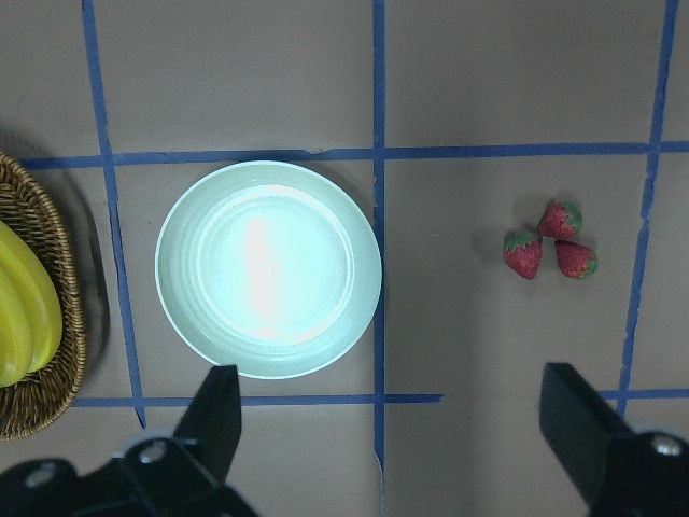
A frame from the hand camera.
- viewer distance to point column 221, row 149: 439 millimetres
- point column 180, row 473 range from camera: 94 millimetres
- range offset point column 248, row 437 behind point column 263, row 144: 72 millimetres
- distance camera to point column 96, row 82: 426 millimetres
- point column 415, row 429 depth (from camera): 507 millimetres
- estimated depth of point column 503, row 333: 481 millimetres
